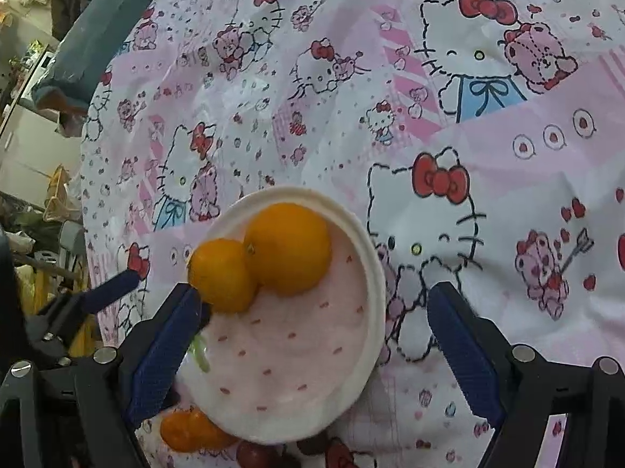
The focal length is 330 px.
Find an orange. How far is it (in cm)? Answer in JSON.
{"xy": [286, 240], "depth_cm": 21.3}
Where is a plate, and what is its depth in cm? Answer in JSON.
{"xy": [274, 371], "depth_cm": 22.9}
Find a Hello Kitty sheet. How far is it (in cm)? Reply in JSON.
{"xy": [504, 53], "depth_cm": 19.5}
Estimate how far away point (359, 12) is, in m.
0.286
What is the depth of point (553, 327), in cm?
14.0
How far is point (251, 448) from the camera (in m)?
0.195
